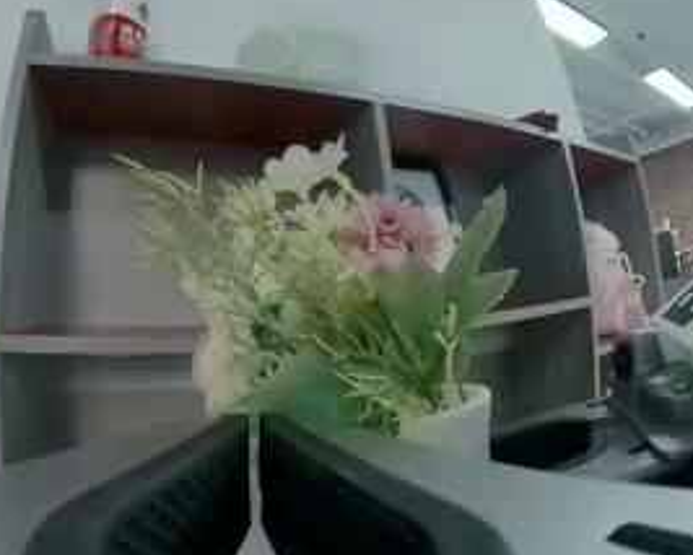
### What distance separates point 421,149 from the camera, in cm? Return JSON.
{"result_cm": 50.1}

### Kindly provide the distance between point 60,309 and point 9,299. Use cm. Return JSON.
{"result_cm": 13.0}

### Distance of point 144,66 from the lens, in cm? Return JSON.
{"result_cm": 25.9}

